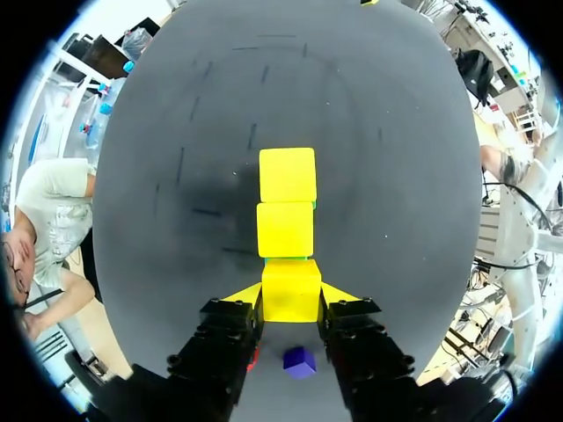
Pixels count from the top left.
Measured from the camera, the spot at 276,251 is 99 millimeters away.
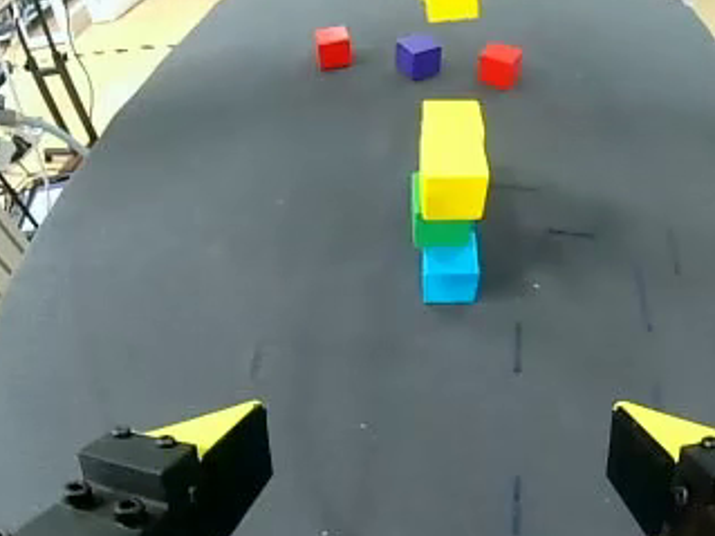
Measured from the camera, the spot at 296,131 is 375 millimeters away.
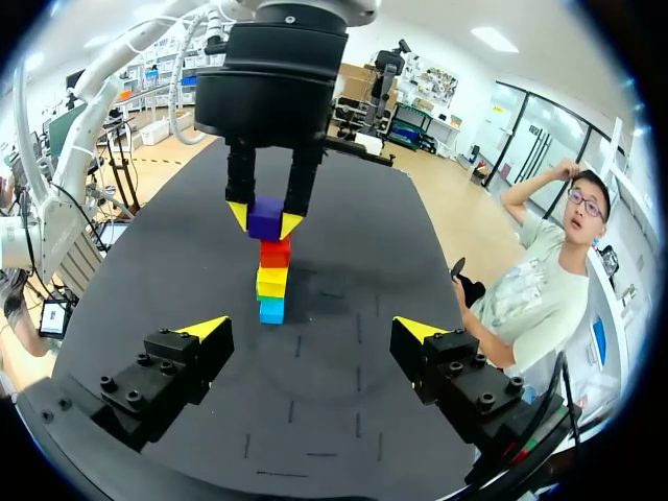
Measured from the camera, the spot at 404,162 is 2705 millimeters away.
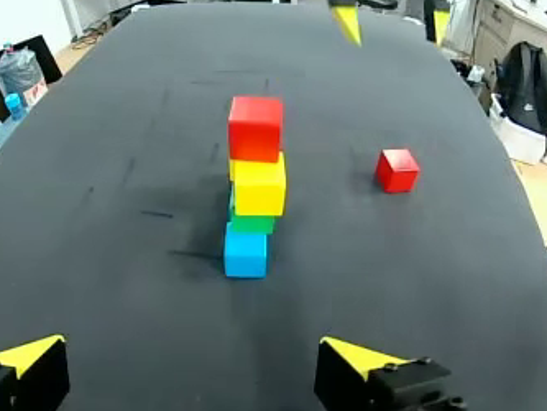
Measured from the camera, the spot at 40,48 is 1598 millimeters away.
